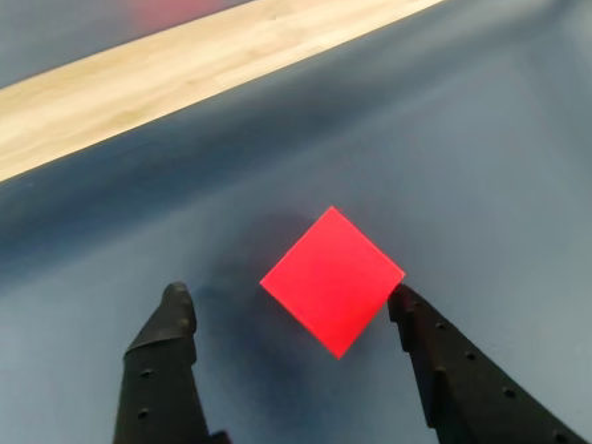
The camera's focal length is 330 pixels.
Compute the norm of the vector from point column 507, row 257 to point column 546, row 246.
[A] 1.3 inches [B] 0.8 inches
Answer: [B]
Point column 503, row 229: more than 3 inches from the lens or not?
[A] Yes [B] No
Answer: [A]
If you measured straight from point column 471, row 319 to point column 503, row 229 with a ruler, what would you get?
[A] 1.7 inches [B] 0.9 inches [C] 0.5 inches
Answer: [A]
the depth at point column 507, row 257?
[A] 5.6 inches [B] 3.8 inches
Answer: [A]
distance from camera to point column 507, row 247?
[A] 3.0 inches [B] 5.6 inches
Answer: [B]
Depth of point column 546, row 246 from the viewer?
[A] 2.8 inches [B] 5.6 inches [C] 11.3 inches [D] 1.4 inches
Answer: [B]
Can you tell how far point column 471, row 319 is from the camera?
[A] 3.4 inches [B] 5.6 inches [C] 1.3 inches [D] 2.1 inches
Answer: [B]
